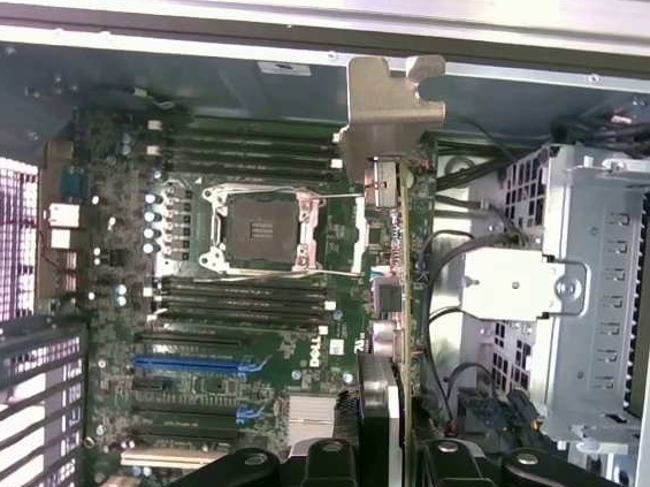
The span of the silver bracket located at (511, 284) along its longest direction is 0.083 m.
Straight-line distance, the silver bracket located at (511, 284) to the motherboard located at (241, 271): 0.216 m.
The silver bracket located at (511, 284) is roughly 0.048 m across.
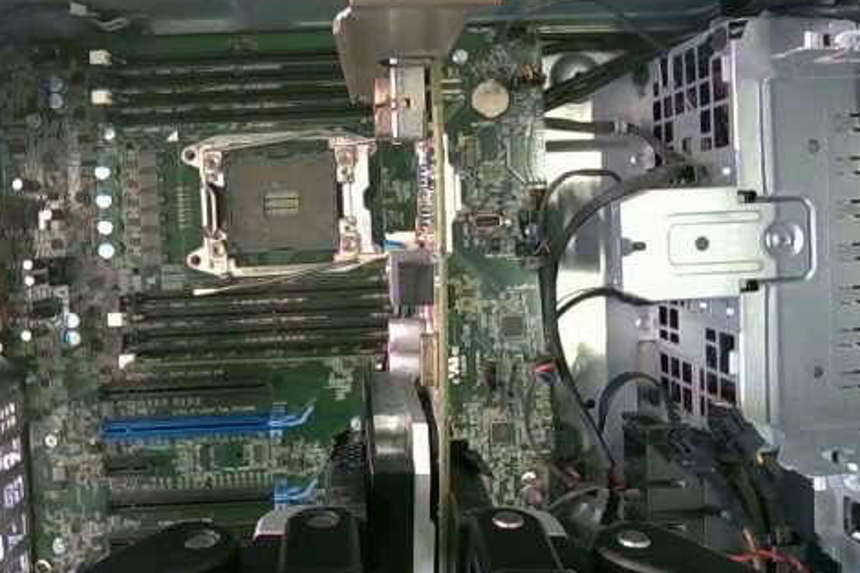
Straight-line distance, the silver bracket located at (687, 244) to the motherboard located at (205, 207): 0.235 m.
